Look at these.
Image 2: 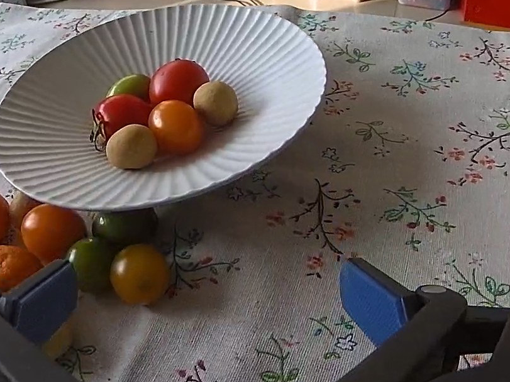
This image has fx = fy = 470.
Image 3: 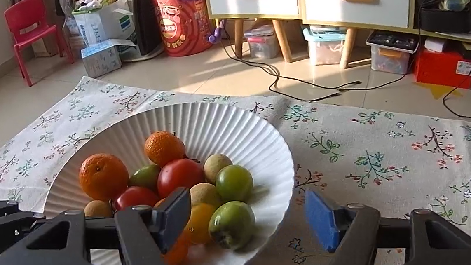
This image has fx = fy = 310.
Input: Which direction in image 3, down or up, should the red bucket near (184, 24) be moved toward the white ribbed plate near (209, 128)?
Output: down
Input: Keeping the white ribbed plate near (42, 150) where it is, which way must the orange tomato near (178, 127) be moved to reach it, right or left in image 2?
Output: left
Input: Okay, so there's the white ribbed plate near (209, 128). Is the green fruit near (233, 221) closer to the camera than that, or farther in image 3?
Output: closer
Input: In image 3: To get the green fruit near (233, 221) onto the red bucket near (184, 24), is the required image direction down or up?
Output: up
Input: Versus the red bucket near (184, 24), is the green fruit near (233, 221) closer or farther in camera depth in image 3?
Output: closer
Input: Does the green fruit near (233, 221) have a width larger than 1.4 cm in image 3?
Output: Yes.
